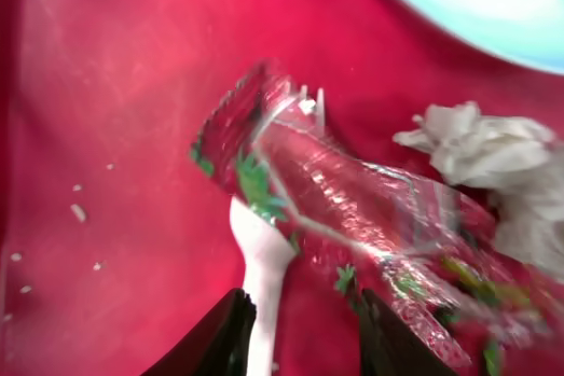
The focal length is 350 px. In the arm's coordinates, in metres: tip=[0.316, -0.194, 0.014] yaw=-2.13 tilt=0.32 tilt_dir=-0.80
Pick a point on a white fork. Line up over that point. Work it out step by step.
White fork: pixel (265, 256)
Where the gripper would land: (298, 276)
Error right in the picture ≈ -0.010 m
Error up in the picture ≈ 0.008 m
Picture right, in the arm's axes = (cos(yaw), sin(yaw)) = (cos(-2.13), sin(-2.13)) = (-0.531, -0.848)
Picture up, in the arm's axes = (-sin(yaw), cos(yaw)) = (0.848, -0.531)
Move = error right × picture right + error up × picture up = -0.010 × (-0.531, -0.848) + 0.008 × (0.848, -0.531) = (0.012, 0.004) m
New position = tip + move = (0.316, -0.194) + (0.012, 0.004) = (0.328, -0.190) m
Length of the move = √(0.012² + 0.004²) = 0.013 m
Lined up before moving (within 0.02 m)? 0.013 < 0.02, so yes
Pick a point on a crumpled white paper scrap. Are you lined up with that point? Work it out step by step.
Crumpled white paper scrap: pixel (521, 182)
Where the gripper would land: (298, 276)
Error right in the picture ≈ 0.059 m
Error up in the picture ≈ 0.034 m
Picture right, in the arm's axes = (cos(yaw), sin(yaw)) = (cos(-2.13), sin(-2.13)) = (-0.531, -0.848)
Picture up, in the arm's axes = (-sin(yaw), cos(yaw)) = (0.848, -0.531)
Move = error right × picture right + error up × picture up = 0.059 × (-0.531, -0.848) + 0.034 × (0.848, -0.531) = (-0.002, -0.068) m
New position = tip + move = (0.316, -0.194) + (-0.002, -0.068) = (0.314, -0.262) m
Length of the move = √((-0.002)² + (-0.068)²) = 0.068 m
Lined up (within 0.02 m)? 0.068 ≥ 0.02, so no
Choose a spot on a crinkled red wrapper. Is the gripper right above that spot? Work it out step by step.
Crinkled red wrapper: pixel (359, 204)
Where the gripper would land: (298, 276)
Error right in the picture ≈ 0.016 m
Error up in the picture ≈ 0.027 m
Picture right, in the arm's axes = (cos(yaw), sin(yaw)) = (cos(-2.13), sin(-2.13)) = (-0.531, -0.848)
Picture up, in the arm's axes = (-sin(yaw), cos(yaw)) = (0.848, -0.531)
Move = error right × picture right + error up × picture up = 0.016 × (-0.531, -0.848) + 0.027 × (0.848, -0.531) = (0.014, -0.028) m
New position = tip + move = (0.316, -0.194) + (0.014, -0.028) = (0.330, -0.222) m
Length of the move = √(0.014² + (-0.028)²) = 0.031 m
Lined up (within 0.02 m)? 0.031 ≥ 0.02, so no
